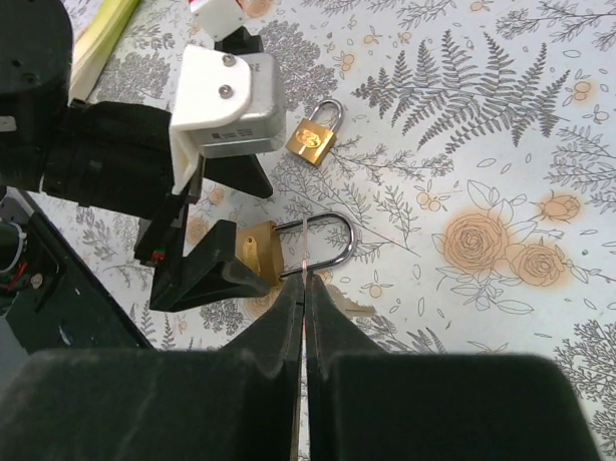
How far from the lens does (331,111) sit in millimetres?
345

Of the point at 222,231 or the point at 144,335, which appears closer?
the point at 222,231

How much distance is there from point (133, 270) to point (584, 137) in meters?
0.41

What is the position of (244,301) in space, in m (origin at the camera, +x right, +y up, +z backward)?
(-0.055, -0.061, -0.342)

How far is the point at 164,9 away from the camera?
497mm

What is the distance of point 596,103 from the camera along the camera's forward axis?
25.2cm

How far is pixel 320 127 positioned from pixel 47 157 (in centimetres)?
20.2

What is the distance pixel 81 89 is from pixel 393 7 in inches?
16.11

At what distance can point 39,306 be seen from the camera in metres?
0.47

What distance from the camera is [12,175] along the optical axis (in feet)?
0.64

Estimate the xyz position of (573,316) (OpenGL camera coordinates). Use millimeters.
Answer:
(159, -51, -232)

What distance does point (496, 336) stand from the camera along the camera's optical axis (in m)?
0.25

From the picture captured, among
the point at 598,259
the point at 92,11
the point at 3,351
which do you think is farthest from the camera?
the point at 92,11

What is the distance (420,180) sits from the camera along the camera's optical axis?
29.4 centimetres

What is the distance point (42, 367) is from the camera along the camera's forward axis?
0.110ft

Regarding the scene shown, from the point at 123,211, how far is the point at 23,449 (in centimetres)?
21.7

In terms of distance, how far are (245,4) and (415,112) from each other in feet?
0.82

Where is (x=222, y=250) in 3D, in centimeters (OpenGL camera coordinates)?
(-4.2, -1.0, -19.4)

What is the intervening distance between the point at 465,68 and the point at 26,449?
0.33 metres

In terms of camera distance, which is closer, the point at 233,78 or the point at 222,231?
the point at 233,78

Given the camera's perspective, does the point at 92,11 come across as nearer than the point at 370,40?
No

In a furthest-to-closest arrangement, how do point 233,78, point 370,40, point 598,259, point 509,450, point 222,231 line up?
point 370,40, point 598,259, point 222,231, point 233,78, point 509,450

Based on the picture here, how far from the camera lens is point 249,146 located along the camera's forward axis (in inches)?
7.28
